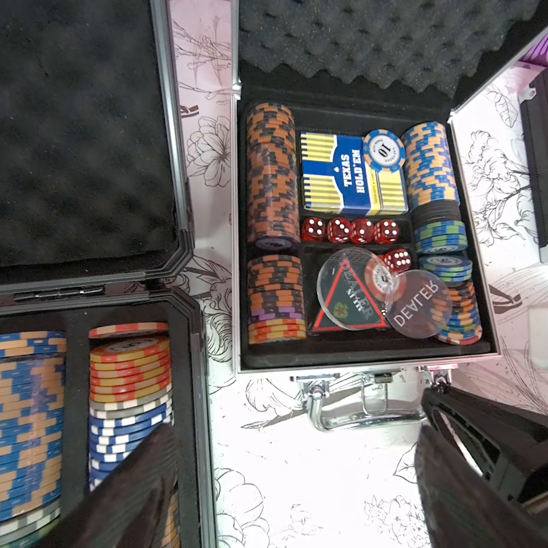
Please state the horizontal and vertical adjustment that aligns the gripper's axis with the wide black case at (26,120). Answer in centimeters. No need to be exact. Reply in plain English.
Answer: It's 14 centimetres left and 8 centimetres up in the gripper's frame.
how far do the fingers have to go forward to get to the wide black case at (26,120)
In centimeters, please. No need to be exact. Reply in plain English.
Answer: 11 centimetres more.
